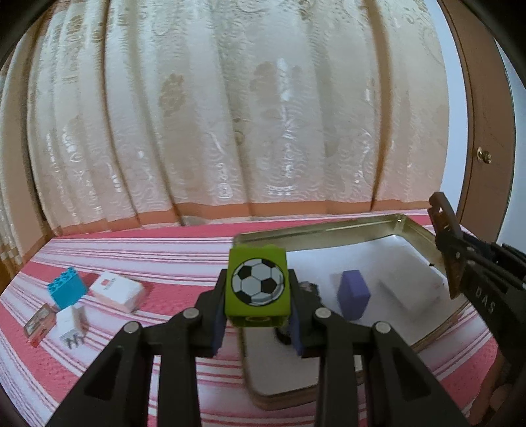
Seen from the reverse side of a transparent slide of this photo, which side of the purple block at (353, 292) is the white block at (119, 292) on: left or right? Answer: right
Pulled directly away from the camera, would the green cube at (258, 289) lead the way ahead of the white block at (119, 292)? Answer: no
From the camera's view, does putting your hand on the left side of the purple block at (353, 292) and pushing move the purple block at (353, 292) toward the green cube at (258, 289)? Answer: no
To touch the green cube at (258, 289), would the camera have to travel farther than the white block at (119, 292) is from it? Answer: no
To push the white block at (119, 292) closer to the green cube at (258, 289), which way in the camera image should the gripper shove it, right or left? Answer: right
